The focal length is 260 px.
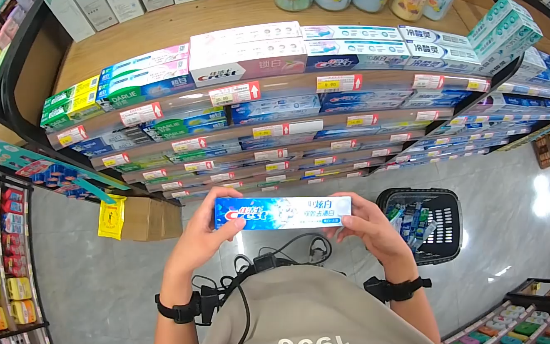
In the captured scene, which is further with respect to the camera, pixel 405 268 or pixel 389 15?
pixel 389 15

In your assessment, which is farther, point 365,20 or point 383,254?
point 365,20

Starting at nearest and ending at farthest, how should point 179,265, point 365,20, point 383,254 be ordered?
point 179,265 < point 383,254 < point 365,20

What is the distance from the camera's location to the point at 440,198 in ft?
4.088

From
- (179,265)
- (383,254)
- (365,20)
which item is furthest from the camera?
(365,20)

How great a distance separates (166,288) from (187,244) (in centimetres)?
8.6

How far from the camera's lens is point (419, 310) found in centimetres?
36.2

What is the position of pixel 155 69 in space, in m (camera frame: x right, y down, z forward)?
(-0.219, -0.184, 0.401)

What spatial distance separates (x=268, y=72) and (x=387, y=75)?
0.881 ft

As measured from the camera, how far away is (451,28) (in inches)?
22.22

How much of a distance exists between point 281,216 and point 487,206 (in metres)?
2.033

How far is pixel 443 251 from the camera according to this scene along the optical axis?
3.782 ft

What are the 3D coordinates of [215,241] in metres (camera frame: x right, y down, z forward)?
(-0.089, 0.100, 0.359)

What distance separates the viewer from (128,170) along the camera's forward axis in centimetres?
78.6

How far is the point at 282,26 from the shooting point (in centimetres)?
41.7

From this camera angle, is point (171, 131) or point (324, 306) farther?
point (171, 131)

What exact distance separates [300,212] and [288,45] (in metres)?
0.282

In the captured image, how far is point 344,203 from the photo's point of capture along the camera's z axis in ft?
1.318

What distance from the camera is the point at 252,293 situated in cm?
44.6

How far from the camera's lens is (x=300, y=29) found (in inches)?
16.60

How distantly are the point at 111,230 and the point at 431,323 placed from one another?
4.263ft

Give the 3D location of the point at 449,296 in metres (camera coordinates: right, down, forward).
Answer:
(1.240, 0.913, 1.378)

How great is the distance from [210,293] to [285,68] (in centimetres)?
41.7
